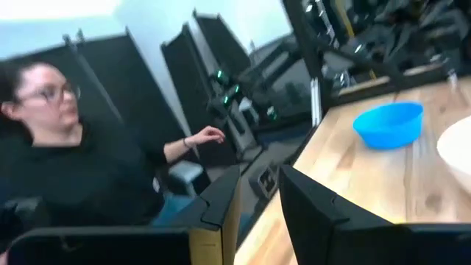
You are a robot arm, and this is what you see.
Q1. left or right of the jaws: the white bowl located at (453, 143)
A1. Right

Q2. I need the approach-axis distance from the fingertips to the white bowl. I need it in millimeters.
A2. 189 millimeters

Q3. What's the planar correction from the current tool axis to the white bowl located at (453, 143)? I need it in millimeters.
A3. 272 millimeters right; 65 millimeters down

